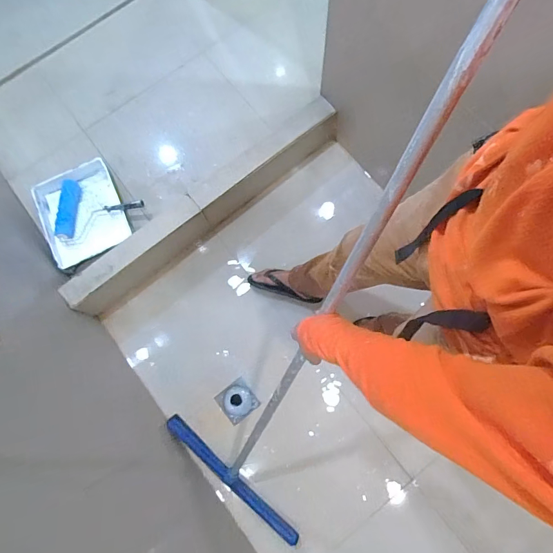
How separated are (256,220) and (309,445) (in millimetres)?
805

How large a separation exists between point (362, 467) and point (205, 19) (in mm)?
1807

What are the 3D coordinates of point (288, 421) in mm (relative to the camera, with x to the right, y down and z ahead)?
(41, 493, 1321)

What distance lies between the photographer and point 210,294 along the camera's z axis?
4.559 ft

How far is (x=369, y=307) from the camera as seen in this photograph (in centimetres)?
130.9

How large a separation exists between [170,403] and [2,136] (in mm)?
1211

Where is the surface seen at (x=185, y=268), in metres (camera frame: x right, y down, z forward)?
(-0.330, -0.029, 1.400)

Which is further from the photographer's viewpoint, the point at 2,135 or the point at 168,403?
the point at 2,135

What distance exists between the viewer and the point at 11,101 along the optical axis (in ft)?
5.15

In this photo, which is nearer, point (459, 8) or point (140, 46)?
point (459, 8)

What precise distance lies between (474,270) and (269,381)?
3.380 ft

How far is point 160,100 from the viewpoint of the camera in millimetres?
1562

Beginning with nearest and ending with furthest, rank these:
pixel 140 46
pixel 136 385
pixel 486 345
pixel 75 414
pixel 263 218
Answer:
pixel 486 345 → pixel 75 414 → pixel 136 385 → pixel 263 218 → pixel 140 46

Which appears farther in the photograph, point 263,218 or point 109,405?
point 263,218

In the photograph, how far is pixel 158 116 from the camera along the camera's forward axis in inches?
60.97

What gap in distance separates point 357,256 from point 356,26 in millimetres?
1122

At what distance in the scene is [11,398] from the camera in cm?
108.7

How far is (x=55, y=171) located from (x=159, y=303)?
664 mm

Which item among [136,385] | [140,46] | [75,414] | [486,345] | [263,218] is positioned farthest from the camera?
[140,46]

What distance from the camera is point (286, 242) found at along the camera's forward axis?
4.704 feet

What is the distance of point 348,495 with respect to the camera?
1.25m

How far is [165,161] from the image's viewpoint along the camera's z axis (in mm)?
1500

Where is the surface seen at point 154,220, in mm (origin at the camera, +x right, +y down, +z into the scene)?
(-399, -182, 1265)
